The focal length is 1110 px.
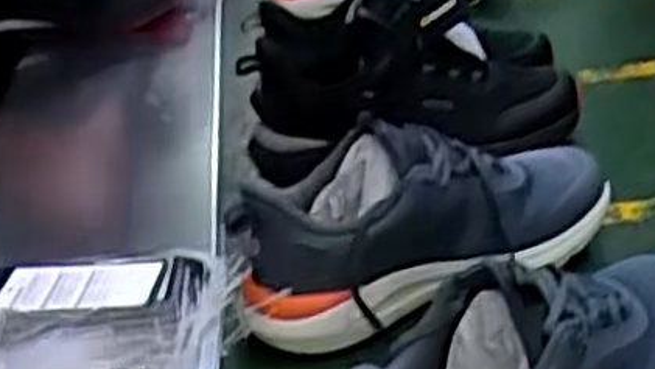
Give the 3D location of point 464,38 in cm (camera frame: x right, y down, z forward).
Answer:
(13.3, -14.1, 107.2)

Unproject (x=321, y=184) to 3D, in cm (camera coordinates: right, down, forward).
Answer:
(-0.4, 0.0, 84.5)

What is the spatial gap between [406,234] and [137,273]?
0.639ft

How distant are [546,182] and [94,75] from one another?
0.757 meters

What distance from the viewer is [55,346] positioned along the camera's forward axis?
722mm

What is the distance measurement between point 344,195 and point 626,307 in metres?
0.236

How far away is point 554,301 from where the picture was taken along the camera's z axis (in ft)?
2.005

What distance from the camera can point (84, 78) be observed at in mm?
1419

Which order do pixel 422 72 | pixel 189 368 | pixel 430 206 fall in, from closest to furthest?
pixel 189 368, pixel 430 206, pixel 422 72

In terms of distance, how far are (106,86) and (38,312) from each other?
0.735 metres

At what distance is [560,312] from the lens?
61.1 centimetres

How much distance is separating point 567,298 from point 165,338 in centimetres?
26.5

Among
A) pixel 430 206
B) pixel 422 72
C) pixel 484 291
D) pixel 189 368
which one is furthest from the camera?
pixel 422 72

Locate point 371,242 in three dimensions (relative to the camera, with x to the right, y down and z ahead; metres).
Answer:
(0.031, 0.041, 0.788)

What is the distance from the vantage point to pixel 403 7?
42.54 inches

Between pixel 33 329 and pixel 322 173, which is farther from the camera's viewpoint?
pixel 322 173

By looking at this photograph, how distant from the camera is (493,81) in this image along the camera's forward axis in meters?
1.078

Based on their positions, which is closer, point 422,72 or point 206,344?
point 206,344

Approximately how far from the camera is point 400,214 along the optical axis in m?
0.793

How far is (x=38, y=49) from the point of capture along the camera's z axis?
1401 millimetres

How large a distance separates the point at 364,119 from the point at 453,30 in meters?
0.298

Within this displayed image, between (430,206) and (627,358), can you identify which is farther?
(430,206)

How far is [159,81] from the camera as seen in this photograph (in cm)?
141.2
